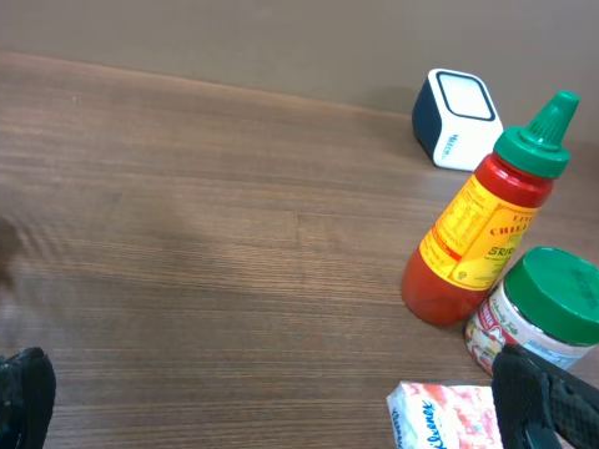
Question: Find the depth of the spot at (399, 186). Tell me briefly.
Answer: Its depth is about 47.5 centimetres.

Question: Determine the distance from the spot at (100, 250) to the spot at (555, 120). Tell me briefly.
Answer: It comes to 32.0 centimetres.

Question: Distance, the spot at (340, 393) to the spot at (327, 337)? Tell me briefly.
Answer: About 4.2 centimetres, straight-line.

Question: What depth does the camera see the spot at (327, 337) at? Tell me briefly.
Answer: Close to 29.4 centimetres.

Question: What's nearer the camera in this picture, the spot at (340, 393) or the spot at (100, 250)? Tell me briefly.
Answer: That would be the spot at (340, 393).

